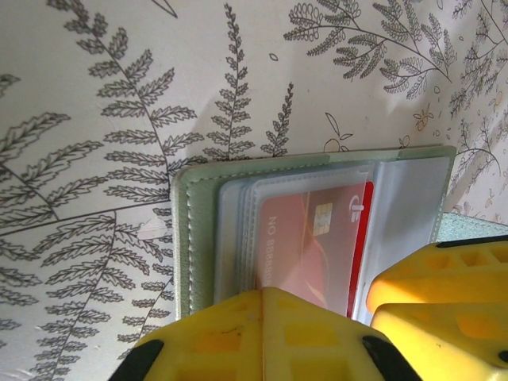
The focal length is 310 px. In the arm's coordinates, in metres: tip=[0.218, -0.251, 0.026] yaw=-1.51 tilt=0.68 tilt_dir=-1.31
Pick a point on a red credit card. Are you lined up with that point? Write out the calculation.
Red credit card: pixel (307, 252)
Going straight down, the gripper lands at: (238, 284)
Error right in the image ≈ 0.022 m
Error up in the image ≈ 0.009 m
Image right, in the arm's axes = (cos(yaw), sin(yaw)) = (cos(-1.51), sin(-1.51)) = (0.061, -0.998)
Image up, in the arm's axes = (-sin(yaw), cos(yaw)) = (0.998, 0.061)
Move = error right * image right + error up * image up = 0.022 * (0.061, -0.998) + 0.009 * (0.998, 0.061) = (0.010, -0.021) m
Goal = tip + move = (0.218, -0.251) + (0.010, -0.021) = (0.228, -0.272) m
Distance to move = sqrt(0.010^2 + (-0.021)^2) = 0.023 m
Lined up (within 0.02 m)? 0.023 >= 0.02, so no
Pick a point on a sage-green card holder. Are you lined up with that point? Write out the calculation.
Sage-green card holder: pixel (405, 208)
Going straight down, the gripper lands at: (238, 284)
Error right in the image ≈ 0.090 m
Error up in the image ≈ 0.007 m
Image right, in the arm's axes = (cos(yaw), sin(yaw)) = (cos(-1.51), sin(-1.51)) = (0.061, -0.998)
Image up, in the arm's axes = (-sin(yaw), cos(yaw)) = (0.998, 0.061)
Move = error right * image right + error up * image up = 0.090 * (0.061, -0.998) + 0.007 * (0.998, 0.061) = (0.012, -0.089) m
Goal = tip + move = (0.218, -0.251) + (0.012, -0.089) = (0.230, -0.340) m
Distance to move = sqrt(0.012^2 + (-0.089)^2) = 0.090 m
Lined up (within 0.02 m)? 0.090 >= 0.02, so no
